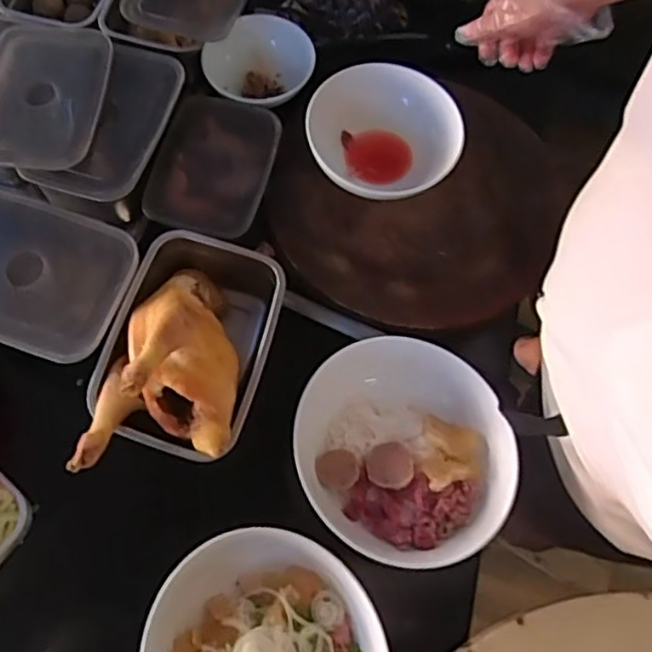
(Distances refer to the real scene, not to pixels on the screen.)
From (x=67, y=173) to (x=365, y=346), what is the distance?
361mm

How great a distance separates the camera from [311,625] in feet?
1.907

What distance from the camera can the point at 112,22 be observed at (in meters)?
0.707

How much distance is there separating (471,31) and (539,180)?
0.640ft

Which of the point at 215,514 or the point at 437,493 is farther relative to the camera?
the point at 215,514

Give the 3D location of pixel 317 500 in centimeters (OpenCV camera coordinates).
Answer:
(-1.5, 15.6, 63.3)

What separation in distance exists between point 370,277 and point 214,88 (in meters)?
0.331

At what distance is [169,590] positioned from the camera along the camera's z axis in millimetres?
562

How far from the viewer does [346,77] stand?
69.9 centimetres

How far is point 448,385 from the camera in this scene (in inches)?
25.79

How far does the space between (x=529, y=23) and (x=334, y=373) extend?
0.403 m

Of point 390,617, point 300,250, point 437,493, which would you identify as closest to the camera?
point 437,493

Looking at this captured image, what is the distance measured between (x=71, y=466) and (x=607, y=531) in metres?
0.455

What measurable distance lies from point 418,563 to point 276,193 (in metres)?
0.388

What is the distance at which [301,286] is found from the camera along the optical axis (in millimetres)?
689

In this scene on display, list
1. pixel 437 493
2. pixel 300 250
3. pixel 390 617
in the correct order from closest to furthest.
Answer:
pixel 437 493
pixel 300 250
pixel 390 617

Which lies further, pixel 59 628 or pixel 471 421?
pixel 59 628

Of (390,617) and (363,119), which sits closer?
(363,119)

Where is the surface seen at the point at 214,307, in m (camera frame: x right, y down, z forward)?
(-0.126, -0.024, 0.684)

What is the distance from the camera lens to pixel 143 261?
62.1 centimetres

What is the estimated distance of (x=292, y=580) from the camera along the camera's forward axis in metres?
0.605

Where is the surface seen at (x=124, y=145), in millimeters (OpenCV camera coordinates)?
(-227, -205, 656)

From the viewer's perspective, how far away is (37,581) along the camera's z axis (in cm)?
73.3
